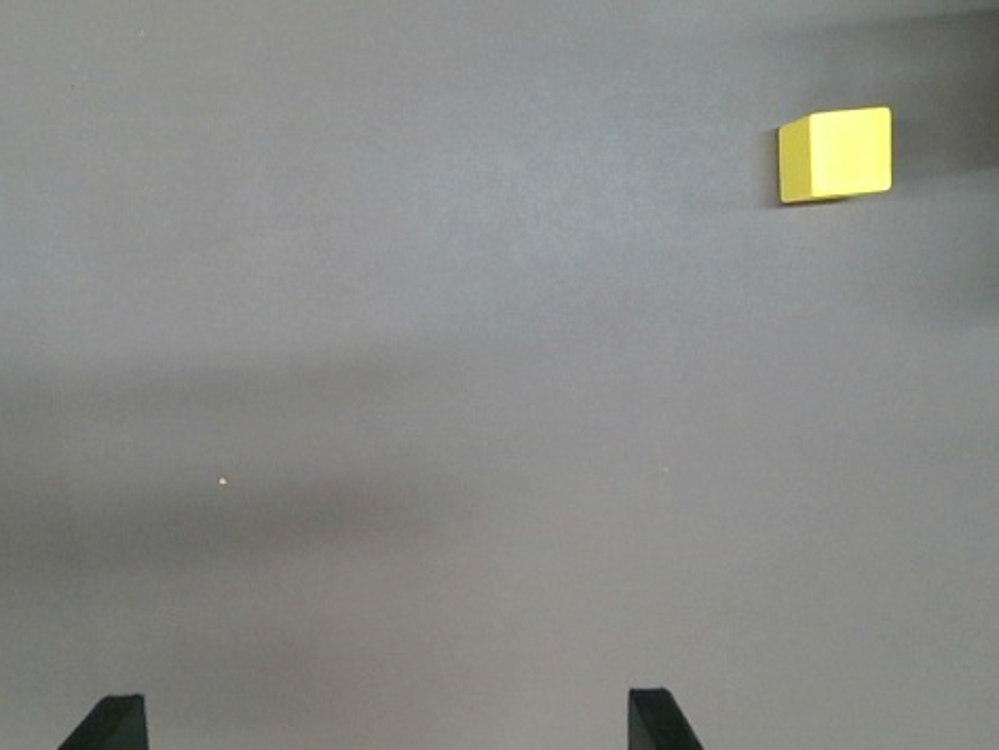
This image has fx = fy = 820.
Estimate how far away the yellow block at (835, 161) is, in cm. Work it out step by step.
Real size ≈ 5.3 cm
Edge pixels: (831, 110), (839, 199)
Size in the image = sqrt((839 - 831)^2 + (199 - 110)^2) = 89 px
Distance = focal length * real size / size in the image = 820 * 5.3 / 89 = 48.8 cm
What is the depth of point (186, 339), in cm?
56.3
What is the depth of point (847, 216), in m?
0.55
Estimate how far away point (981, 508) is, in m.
0.58
